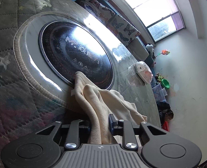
Of the butterfly-print cushions @ 118,24 and the dark round inset @ 75,54, which is a longer way from the camera? Answer: It's the butterfly-print cushions.
how far is the dark round inset @ 75,54 from the butterfly-print cushions @ 118,24 in real life Answer: That's roughly 1727 millimetres.
I'd like the distance from the camera to pixel 19,122. Answer: Roughly 81 millimetres.
Tell me the distance between the camera and the bench @ 136,90. Answer: I'd say 408 millimetres.
Say the depth of pixel 159,86. Answer: Its depth is about 2030 millimetres.
